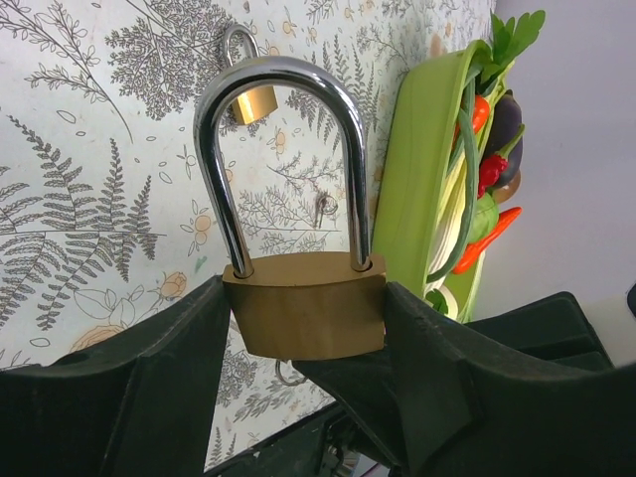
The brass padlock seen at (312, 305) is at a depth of 5.1 inches.
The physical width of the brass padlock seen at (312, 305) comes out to 1.8 inches.
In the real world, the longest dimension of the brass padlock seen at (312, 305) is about 3.8 inches.
